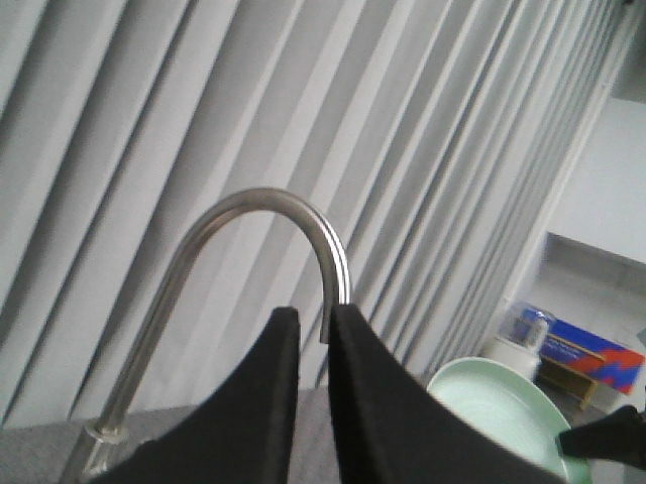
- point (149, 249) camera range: 64 centimeters
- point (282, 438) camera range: 7 centimeters
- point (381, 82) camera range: 90 centimeters
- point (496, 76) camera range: 129 centimeters
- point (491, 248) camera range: 178 centimeters
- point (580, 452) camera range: 48 centimeters
